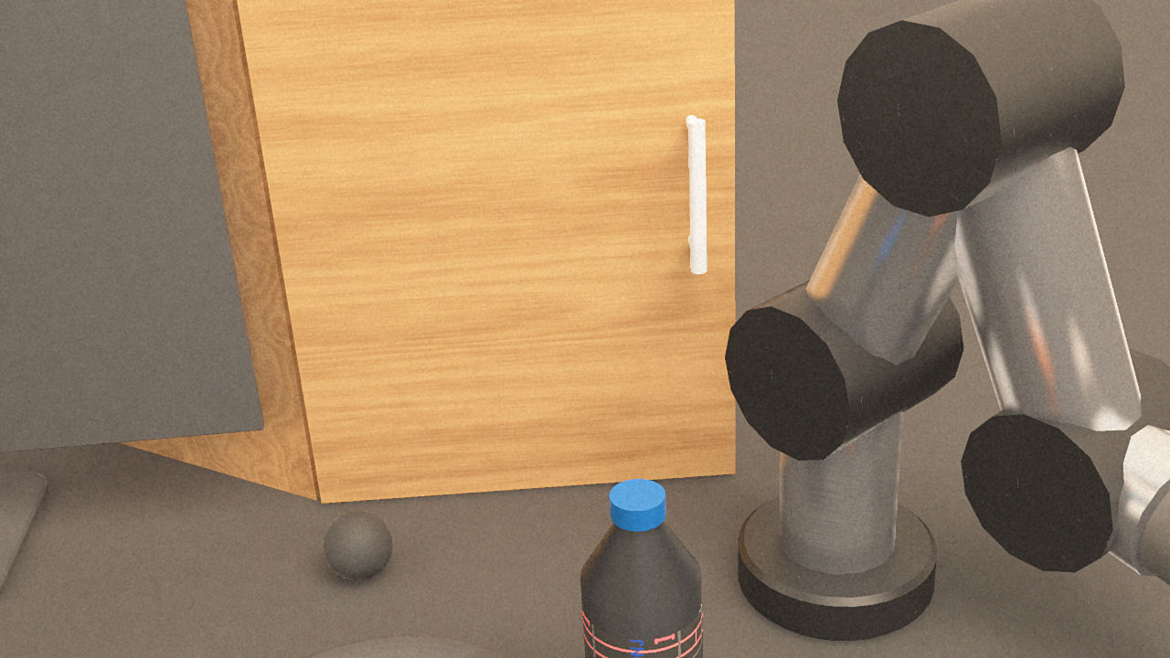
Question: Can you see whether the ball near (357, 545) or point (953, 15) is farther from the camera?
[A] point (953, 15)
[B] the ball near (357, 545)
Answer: [B] the ball near (357, 545)

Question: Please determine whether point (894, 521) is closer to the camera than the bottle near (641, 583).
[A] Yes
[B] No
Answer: [B] No

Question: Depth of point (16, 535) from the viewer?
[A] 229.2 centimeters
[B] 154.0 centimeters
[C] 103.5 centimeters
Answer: [C] 103.5 centimeters

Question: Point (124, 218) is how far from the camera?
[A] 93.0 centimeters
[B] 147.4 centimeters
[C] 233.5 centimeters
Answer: [A] 93.0 centimeters

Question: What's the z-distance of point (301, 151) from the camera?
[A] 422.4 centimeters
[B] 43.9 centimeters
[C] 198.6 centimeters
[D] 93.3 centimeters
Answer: [D] 93.3 centimeters

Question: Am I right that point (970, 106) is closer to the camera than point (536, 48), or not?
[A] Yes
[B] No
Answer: [A] Yes

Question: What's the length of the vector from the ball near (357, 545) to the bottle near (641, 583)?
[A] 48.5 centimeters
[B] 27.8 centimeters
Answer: [B] 27.8 centimeters

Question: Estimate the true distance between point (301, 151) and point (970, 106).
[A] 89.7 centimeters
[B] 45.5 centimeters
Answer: [B] 45.5 centimeters

